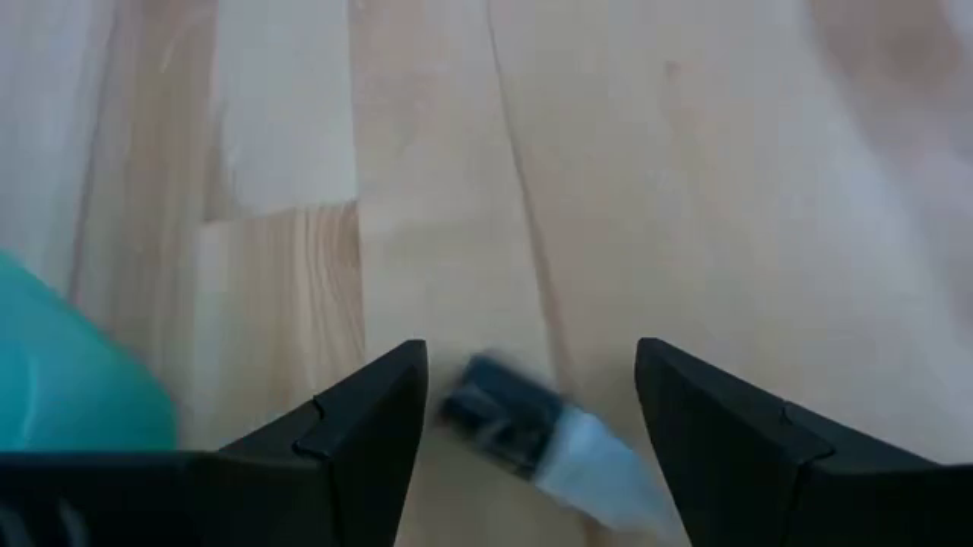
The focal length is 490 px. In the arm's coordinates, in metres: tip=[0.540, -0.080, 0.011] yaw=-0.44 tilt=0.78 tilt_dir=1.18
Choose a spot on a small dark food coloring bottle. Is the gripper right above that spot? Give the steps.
Small dark food coloring bottle: pixel (517, 429)
Where the gripper would land: (534, 372)
Offset right in the image ≈ -0.004 m
Offset up in the image ≈ -0.014 m
Image right, in the arm's axes = (cos(yaw), sin(yaw)) = (cos(-0.44), sin(-0.44)) = (0.905, -0.426)
Image up, in the arm's axes = (-sin(yaw), cos(yaw)) = (0.426, 0.905)
Move = offset right × image right + offset up × image up = -0.004 × (0.905, -0.426) + (-0.014) × (0.426, 0.905) = (-0.010, -0.011) m
Target = tip + move = (0.540, -0.080) + (-0.010, -0.011) = (0.530, -0.091) m
Length of the move = √((-0.010)² + (-0.011)²) = 0.015 m
Lined up (within 0.02 m)? 0.015 < 0.02, so yes
